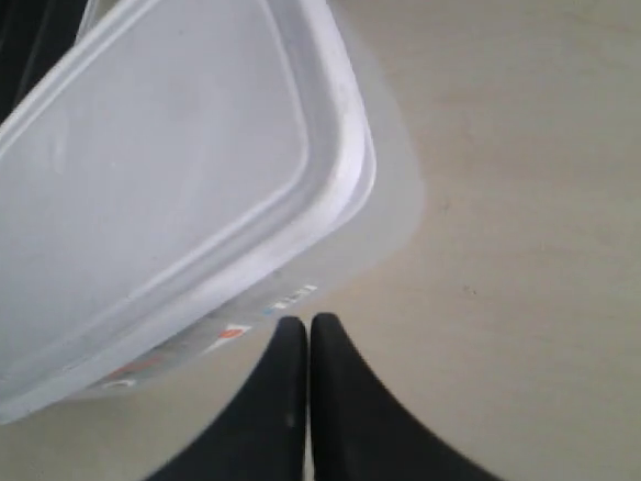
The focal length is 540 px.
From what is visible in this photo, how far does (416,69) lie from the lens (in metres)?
0.21

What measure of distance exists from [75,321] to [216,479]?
14.6cm

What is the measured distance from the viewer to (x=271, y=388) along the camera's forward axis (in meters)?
0.09

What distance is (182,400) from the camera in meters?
0.23

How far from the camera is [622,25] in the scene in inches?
6.71

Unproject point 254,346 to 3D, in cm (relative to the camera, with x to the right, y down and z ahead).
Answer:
(-2.7, 4.3, 22.1)

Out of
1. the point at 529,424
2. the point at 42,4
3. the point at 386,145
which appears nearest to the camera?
the point at 529,424

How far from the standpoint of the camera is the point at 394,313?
19.0cm

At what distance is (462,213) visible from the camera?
185 mm

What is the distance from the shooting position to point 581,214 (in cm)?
16.5

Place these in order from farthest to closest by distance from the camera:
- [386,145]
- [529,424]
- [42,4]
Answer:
[42,4] → [386,145] → [529,424]

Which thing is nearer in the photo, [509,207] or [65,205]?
[509,207]

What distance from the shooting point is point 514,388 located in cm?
16.4

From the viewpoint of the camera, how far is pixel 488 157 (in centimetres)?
18.4

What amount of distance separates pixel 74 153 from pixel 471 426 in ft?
0.58

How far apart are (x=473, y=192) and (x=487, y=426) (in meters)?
0.07

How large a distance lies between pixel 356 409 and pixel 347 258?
0.413 feet

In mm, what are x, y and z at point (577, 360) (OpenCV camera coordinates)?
(72, 33, 157)

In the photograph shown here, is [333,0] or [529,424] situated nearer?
[529,424]

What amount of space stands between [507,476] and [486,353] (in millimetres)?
34

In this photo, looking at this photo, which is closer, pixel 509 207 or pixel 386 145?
pixel 509 207

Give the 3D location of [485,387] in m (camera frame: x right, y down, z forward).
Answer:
(0.050, 0.044, 0.168)

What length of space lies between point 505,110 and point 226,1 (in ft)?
0.34
